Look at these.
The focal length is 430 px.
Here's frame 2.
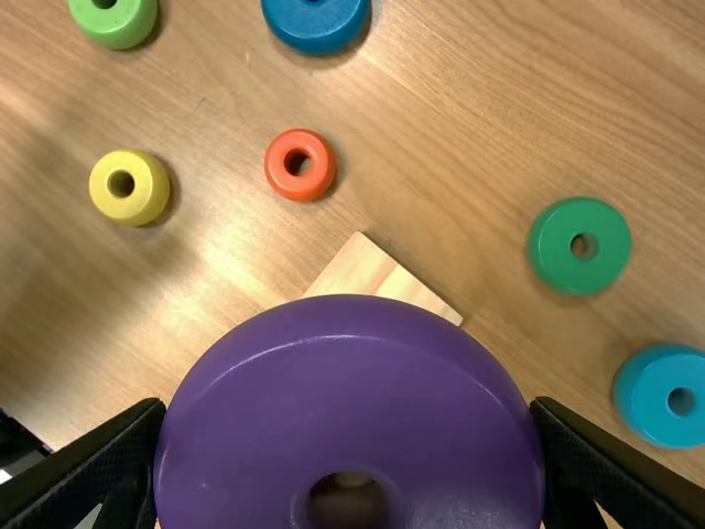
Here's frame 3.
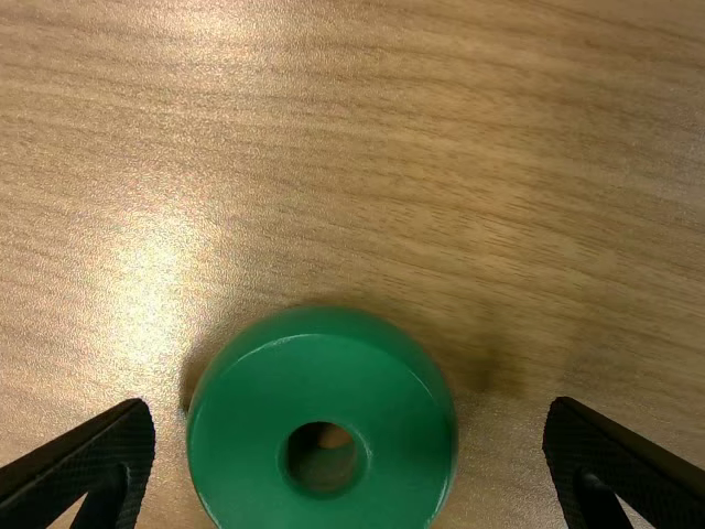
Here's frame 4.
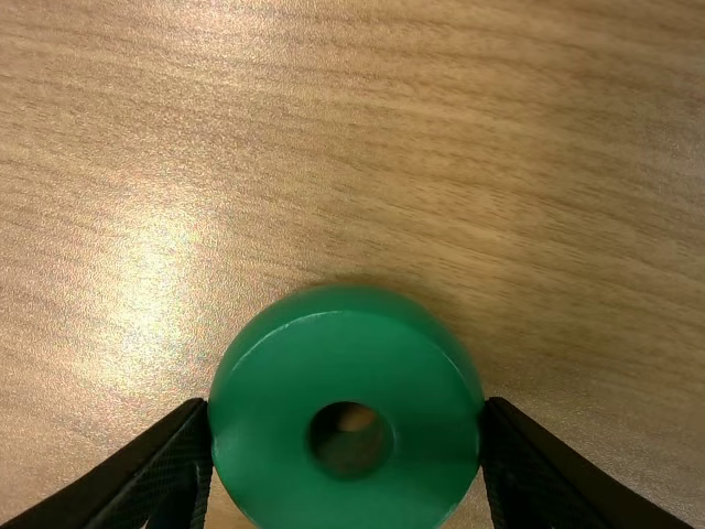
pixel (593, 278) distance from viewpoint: 96 millimetres
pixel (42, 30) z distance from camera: 92 millimetres
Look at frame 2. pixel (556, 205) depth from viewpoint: 253 millimetres
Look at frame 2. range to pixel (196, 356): 286 millimetres
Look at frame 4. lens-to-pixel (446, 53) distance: 90 millimetres
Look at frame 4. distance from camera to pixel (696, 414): 100 millimetres
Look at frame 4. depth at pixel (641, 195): 93 millimetres
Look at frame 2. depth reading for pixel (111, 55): 281 millimetres
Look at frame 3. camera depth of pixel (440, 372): 92 millimetres
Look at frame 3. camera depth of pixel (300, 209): 97 millimetres
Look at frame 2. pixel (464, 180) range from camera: 269 millimetres
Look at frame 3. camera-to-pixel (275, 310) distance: 101 millimetres
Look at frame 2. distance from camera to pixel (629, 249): 247 millimetres
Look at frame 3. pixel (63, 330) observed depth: 103 millimetres
